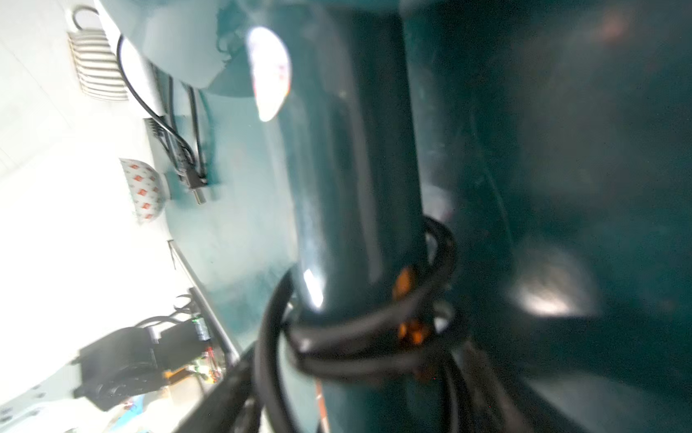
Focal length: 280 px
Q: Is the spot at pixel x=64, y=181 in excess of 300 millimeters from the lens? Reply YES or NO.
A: YES
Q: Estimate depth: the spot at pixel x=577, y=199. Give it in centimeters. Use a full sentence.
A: Along the camera's viewing axis, the spot at pixel x=577, y=199 is 6.7 centimeters out.
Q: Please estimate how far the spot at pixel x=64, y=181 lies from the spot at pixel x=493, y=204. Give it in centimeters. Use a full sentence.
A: The 3D distance between the spot at pixel x=64, y=181 and the spot at pixel x=493, y=204 comes to 78.2 centimeters.
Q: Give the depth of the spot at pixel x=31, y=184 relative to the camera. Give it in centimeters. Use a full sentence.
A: The spot at pixel x=31, y=184 lies at roughly 55.2 centimeters from the camera.
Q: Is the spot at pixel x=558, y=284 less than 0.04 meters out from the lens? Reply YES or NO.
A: NO
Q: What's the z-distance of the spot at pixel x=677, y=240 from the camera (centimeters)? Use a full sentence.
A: Along the camera's viewing axis, the spot at pixel x=677, y=240 is 5.6 centimeters out.
